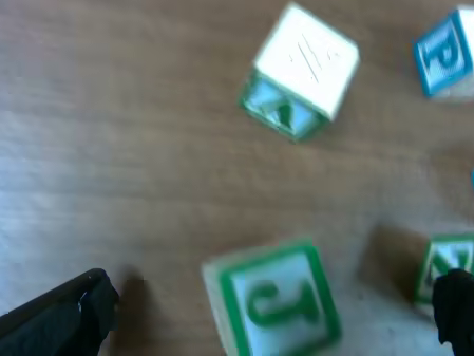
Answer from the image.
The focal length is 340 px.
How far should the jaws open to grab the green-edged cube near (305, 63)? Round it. About 3 cm
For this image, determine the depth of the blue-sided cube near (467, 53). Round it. About 15 cm
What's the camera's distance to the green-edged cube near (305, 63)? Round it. About 12 cm
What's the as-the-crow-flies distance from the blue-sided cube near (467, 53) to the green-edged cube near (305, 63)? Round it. About 8 cm
